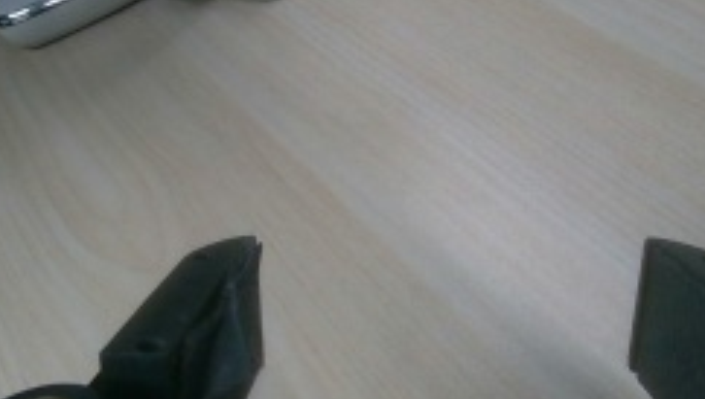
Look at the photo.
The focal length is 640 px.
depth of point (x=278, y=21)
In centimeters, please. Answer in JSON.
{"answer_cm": 20.8}
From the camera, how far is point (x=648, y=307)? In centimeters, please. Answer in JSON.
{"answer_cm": 9.1}
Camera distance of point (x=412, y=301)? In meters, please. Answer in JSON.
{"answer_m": 0.147}
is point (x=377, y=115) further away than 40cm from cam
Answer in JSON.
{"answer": false}
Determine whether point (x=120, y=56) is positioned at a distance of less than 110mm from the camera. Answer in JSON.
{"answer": false}
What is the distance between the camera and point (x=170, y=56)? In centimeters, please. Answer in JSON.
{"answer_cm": 21.5}
